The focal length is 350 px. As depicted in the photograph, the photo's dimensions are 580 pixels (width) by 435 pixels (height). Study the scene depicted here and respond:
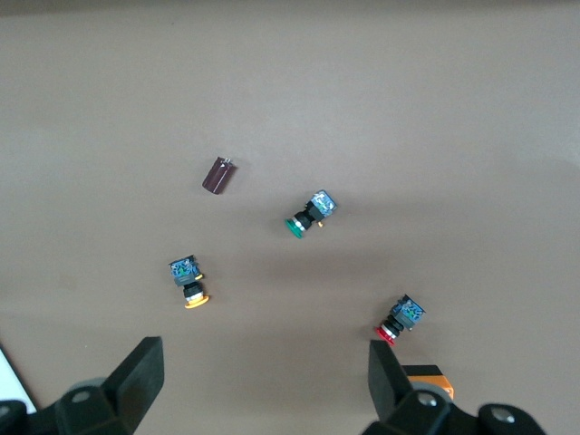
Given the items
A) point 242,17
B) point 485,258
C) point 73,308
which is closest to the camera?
point 242,17

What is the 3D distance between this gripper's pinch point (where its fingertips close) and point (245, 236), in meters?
0.40

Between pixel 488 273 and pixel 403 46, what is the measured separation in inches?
14.68

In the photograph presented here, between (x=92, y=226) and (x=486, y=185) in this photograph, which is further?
(x=92, y=226)

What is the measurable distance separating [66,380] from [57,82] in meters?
0.50

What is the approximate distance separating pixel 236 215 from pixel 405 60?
345 millimetres

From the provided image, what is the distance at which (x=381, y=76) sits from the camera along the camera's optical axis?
517mm

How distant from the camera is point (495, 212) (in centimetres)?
54.0

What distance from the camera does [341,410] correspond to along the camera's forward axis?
0.60 metres

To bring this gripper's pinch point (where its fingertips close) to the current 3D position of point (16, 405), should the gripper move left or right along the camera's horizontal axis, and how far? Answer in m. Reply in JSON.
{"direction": "left", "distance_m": 0.084}

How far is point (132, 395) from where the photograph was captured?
0.396ft

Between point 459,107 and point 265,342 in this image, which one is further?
point 265,342

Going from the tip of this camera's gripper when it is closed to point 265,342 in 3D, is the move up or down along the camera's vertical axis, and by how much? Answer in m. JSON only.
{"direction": "down", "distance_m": 0.147}

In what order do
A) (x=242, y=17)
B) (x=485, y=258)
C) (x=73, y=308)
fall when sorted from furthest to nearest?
(x=73, y=308), (x=485, y=258), (x=242, y=17)

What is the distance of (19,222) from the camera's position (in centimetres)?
57.3

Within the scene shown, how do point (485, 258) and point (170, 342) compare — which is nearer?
point (485, 258)

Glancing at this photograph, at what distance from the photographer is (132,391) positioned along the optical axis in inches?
4.78

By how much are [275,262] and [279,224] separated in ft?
0.20

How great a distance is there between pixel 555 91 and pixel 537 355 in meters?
0.42

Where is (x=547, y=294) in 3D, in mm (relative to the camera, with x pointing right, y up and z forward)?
(409, -121, 556)

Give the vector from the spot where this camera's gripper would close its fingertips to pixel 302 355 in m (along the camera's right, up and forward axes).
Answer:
(0.027, -0.170, 0.425)

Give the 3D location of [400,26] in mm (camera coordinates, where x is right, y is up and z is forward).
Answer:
(157, 279, 505)

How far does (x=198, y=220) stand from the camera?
56.1 centimetres

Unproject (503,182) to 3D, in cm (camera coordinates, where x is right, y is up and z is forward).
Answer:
(32.3, 5.6, 53.3)

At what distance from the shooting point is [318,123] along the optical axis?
530mm

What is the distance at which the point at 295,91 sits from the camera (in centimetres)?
52.5

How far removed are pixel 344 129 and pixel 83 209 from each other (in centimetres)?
43.6
